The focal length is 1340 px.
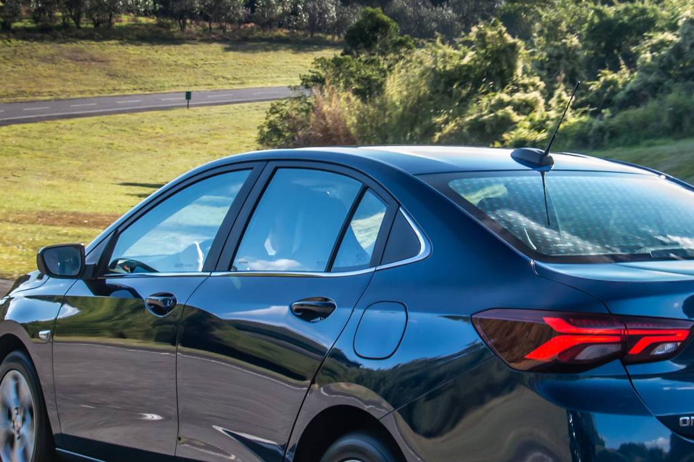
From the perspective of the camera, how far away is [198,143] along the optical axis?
59352 millimetres

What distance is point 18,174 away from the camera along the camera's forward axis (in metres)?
46.0

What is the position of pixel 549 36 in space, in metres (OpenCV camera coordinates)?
(6.40, -6.18, 42.24)

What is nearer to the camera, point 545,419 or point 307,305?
point 545,419

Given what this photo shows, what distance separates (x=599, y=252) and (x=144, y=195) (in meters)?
36.8

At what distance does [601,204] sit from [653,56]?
31922 millimetres

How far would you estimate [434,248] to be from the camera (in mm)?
4350

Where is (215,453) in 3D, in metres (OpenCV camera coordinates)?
(-0.49, 0.83, 5.03)

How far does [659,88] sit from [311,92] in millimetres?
15836

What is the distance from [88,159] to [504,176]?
49.0m

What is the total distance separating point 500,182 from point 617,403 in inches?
48.9

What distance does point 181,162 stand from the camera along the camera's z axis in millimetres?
52798

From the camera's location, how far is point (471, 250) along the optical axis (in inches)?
166

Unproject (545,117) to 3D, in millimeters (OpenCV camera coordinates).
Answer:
(5175, -2959, 34789)

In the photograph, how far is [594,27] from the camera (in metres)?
40.2

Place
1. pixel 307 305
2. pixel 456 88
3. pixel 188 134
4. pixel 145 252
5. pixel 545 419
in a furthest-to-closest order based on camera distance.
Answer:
pixel 188 134, pixel 456 88, pixel 145 252, pixel 307 305, pixel 545 419

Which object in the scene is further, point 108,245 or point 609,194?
point 108,245

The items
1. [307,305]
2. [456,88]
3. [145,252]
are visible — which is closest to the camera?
[307,305]

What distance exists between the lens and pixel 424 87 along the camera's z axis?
3652cm

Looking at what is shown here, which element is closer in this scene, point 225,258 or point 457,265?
point 457,265

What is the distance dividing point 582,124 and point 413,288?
28.7m

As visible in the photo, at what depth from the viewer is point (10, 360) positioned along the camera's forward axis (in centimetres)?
659

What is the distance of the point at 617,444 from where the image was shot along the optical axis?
12.1 feet
